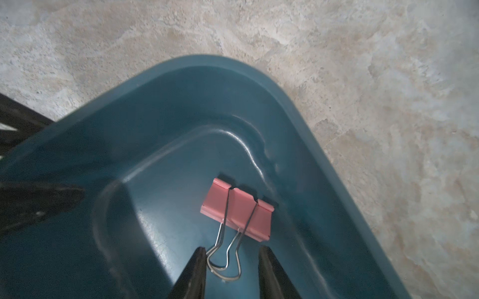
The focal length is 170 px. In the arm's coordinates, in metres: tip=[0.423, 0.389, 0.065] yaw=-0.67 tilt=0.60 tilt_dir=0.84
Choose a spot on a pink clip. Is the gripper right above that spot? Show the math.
Pink clip: pixel (242, 202)
Spot straight below the gripper: (231, 234)
Gap right in the picture ≈ 0.008 m
Gap up in the picture ≈ 0.024 m
Picture right, in the arm's axes = (cos(yaw), sin(yaw)) = (cos(-0.67), sin(-0.67)) = (0.784, -0.621)
Picture up, in the arm's axes = (-sin(yaw), cos(yaw)) = (0.621, 0.784)
Move = gap right * picture right + gap up * picture up = 0.008 * (0.784, -0.621) + 0.024 * (0.621, 0.784) = (0.021, 0.014) m
Target = tip + move = (0.423, 0.389) + (0.021, 0.014) = (0.444, 0.403) m
Distance to move = sqrt(0.021^2 + 0.014^2) = 0.025 m
Lined up (within 0.02 m)? 0.025 >= 0.02, so no
